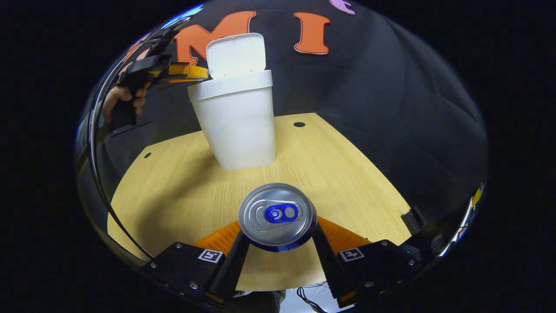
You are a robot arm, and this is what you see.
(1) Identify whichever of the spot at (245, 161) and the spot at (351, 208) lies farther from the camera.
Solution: The spot at (245, 161)
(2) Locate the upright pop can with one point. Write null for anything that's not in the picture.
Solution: (277, 215)
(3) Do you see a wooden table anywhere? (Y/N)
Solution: Y
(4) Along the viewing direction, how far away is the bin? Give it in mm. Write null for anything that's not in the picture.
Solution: 303 millimeters
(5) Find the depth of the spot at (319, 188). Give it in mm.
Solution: 319 millimeters
